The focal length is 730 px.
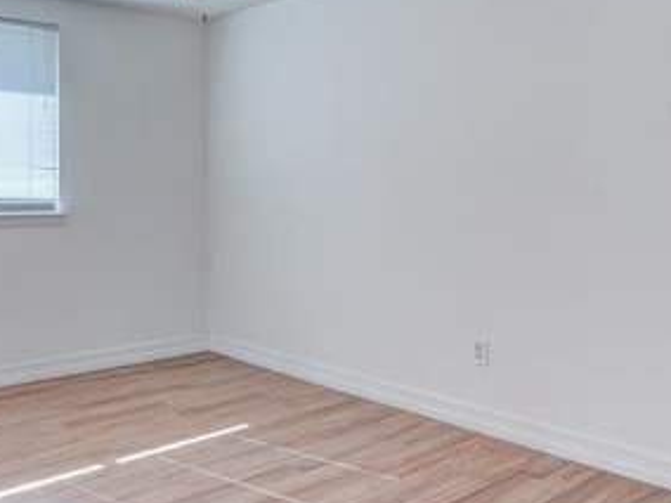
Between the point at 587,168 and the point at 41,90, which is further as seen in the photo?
the point at 41,90

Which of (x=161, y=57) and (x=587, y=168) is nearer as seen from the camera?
(x=587, y=168)

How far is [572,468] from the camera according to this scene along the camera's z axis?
3241 millimetres

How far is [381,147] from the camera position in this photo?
12.8 ft

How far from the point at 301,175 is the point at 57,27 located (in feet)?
5.53

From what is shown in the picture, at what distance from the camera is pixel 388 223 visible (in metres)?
3.91

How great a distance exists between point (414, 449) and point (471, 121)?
150 centimetres

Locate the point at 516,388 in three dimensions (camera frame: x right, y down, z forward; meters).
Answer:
(0.75, 0.59, 3.50)

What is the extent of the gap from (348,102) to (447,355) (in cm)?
141

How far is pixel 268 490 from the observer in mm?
2788

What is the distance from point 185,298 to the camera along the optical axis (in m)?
4.80

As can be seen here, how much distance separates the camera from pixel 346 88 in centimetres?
404

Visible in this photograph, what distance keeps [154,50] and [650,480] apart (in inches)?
135

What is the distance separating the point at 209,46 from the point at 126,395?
2390 millimetres

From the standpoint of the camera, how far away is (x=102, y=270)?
4.31 meters

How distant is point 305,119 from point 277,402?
1610 mm

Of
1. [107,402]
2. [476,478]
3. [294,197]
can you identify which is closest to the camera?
[476,478]

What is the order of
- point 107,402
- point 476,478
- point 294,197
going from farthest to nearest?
1. point 294,197
2. point 107,402
3. point 476,478

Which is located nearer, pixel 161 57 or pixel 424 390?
pixel 424 390

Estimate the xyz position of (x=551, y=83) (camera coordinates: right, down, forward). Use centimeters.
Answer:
(87, -72, 330)

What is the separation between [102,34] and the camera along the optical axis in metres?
4.19

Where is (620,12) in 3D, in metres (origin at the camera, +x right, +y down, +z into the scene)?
(1.07, -0.94, 3.09)

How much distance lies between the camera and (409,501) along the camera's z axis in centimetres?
280
